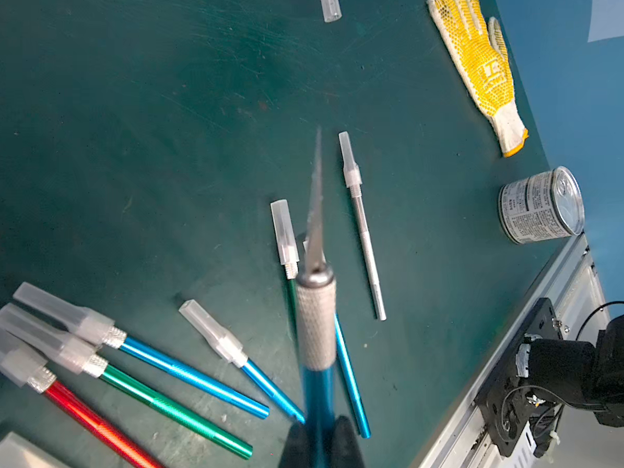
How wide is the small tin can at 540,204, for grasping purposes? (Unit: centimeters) It's about 9.5 centimeters across.
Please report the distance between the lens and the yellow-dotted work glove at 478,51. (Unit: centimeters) That's 41.5 centimeters.
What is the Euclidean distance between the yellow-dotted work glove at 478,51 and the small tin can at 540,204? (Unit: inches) Approximately 7.1 inches.
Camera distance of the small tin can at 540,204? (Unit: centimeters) Close to 38.4 centimeters.
